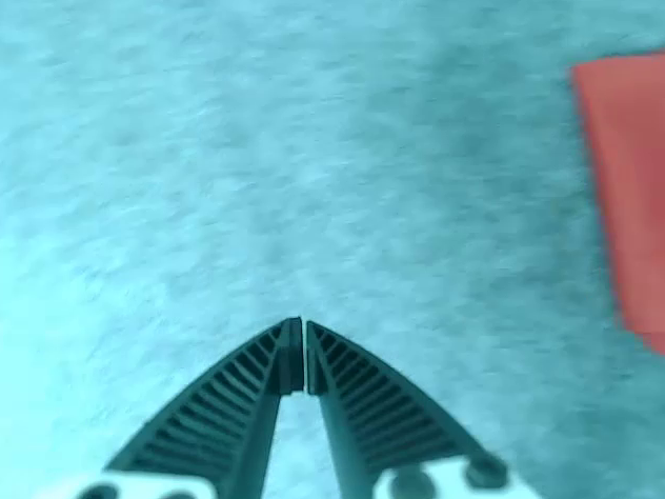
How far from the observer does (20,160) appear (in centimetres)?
31.8

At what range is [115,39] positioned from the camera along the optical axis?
0.306 m

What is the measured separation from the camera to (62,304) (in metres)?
0.313

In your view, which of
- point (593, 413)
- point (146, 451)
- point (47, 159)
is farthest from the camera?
point (47, 159)

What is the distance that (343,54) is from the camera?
281 millimetres

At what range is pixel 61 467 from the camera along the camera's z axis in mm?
315

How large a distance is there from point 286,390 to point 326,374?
0.017 m

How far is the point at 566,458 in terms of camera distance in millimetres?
261

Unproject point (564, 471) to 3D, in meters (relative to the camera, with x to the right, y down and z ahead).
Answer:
(0.127, 0.121, 0.261)

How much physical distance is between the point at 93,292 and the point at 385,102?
22.1cm

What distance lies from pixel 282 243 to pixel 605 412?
0.202 metres

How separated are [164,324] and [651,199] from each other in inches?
11.36

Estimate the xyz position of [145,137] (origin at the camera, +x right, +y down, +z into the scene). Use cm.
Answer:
(-11.9, -7.1, 30.2)

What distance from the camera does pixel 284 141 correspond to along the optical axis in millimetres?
287

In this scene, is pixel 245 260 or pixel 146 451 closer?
pixel 146 451

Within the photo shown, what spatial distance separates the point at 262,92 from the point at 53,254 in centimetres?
17.5

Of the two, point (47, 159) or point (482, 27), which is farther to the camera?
point (47, 159)

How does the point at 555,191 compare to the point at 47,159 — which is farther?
the point at 47,159

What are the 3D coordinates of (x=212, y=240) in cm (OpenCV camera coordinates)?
(-7.5, -0.6, 29.5)

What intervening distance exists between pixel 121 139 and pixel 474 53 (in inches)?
8.71

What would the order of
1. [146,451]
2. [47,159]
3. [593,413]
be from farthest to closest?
[47,159]
[593,413]
[146,451]

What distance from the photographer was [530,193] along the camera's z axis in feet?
0.865

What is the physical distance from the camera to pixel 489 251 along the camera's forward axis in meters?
0.267
